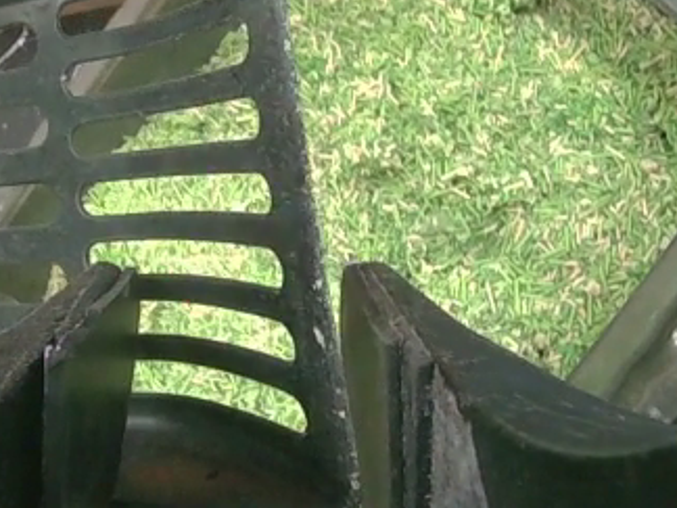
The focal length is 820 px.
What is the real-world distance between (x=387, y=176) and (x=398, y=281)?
8.90 inches

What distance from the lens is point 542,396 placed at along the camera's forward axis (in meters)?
0.085

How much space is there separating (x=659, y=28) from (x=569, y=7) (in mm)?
36

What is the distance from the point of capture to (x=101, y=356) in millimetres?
121

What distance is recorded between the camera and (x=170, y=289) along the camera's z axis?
16.8 cm

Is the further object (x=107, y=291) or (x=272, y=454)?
(x=272, y=454)

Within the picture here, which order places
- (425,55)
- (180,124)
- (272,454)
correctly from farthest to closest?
(180,124)
(425,55)
(272,454)

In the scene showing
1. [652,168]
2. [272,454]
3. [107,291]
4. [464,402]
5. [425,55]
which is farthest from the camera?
[425,55]

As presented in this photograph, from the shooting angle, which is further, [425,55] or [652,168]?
[425,55]

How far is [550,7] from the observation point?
34.0cm

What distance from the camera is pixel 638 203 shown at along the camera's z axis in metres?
0.322

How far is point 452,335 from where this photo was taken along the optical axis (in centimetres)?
10.6

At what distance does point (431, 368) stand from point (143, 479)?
7.3cm

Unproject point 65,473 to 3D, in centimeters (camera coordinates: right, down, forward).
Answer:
(-3.5, 2.8, 10.6)

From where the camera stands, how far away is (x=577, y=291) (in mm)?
326

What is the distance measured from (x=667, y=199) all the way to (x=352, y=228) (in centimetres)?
12.5

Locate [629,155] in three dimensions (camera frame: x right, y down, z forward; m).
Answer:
(0.111, -0.038, 0.324)

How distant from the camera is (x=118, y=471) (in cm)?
13.4

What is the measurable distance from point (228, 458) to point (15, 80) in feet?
0.274

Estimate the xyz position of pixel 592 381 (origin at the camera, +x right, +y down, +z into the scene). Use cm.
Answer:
(7.2, 3.6, 24.8)

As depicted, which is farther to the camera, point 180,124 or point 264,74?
point 180,124

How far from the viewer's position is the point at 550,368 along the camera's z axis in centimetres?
32.1
